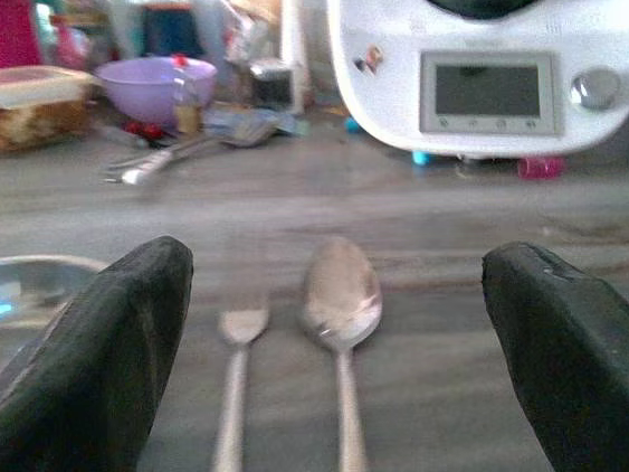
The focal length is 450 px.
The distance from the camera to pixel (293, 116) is 55.7 cm.
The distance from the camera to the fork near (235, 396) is 17.8 cm.
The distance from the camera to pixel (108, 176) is 40.1 cm.
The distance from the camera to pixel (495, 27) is 42.5 cm.
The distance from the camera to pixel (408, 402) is 17.9 cm.
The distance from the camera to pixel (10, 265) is 21.4 cm.
